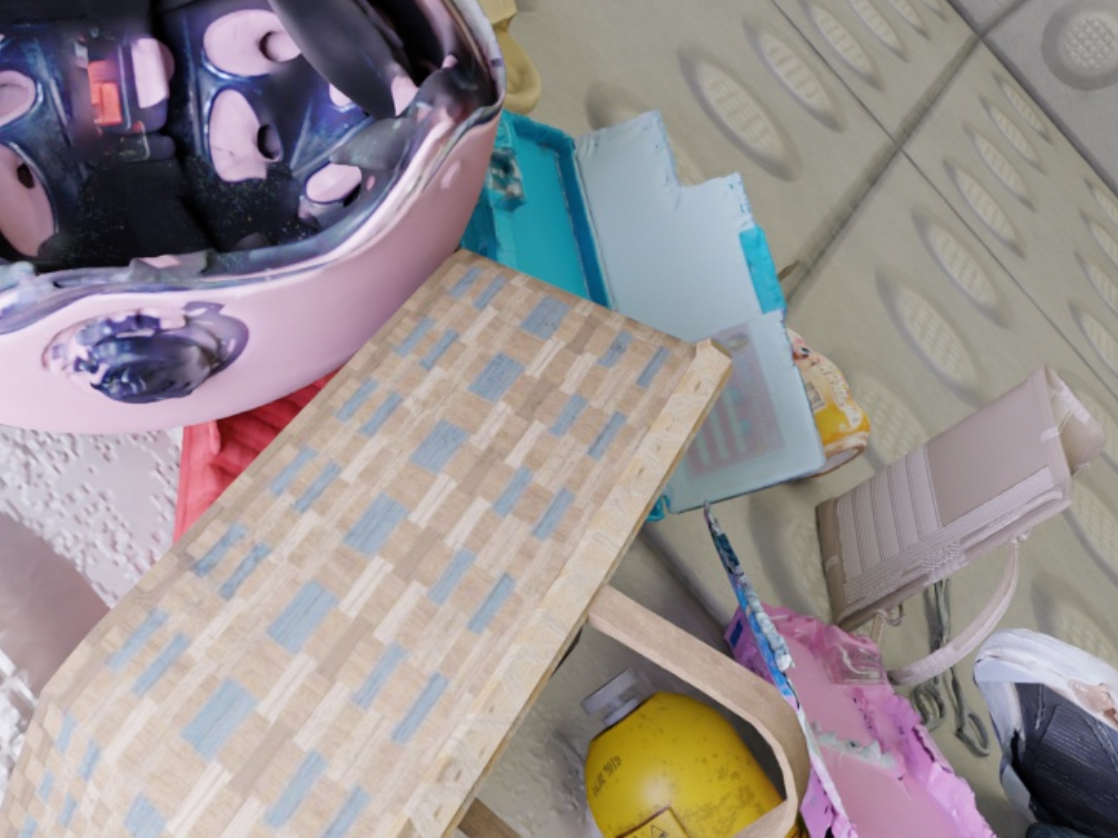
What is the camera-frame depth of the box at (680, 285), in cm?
74.8
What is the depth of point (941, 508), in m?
0.77
